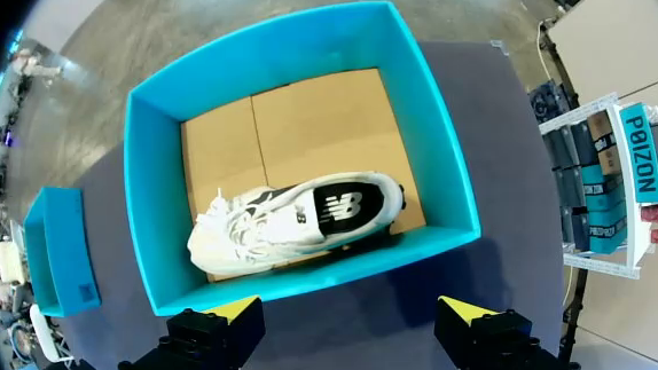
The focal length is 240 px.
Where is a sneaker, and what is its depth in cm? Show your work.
Pixel: (249, 234)
Opposite edges: (290, 187), (300, 255)
Apparent span = sqrt((300 - 290)**2 + (255 - 187)**2) = 69 px
Real span ~ 7.1 cm
Depth = focal length * real span / apparent span = 240 * 7.1 / 69 = 24.7 cm
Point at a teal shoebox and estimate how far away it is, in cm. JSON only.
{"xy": [297, 46], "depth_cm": 25.8}
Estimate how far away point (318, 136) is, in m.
0.341
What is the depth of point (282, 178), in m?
0.339
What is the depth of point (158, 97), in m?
0.238
